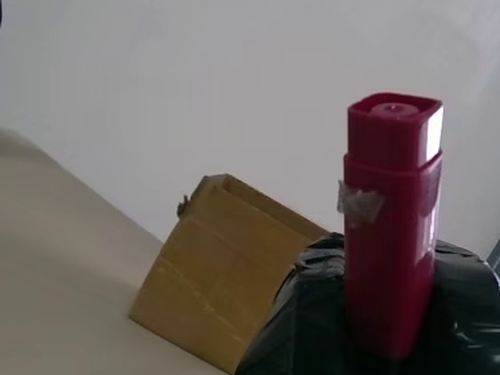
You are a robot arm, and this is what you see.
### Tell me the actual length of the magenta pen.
close to 3.4 cm

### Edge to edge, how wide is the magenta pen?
1.1 cm

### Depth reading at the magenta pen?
The magenta pen sits about 5.9 cm away.

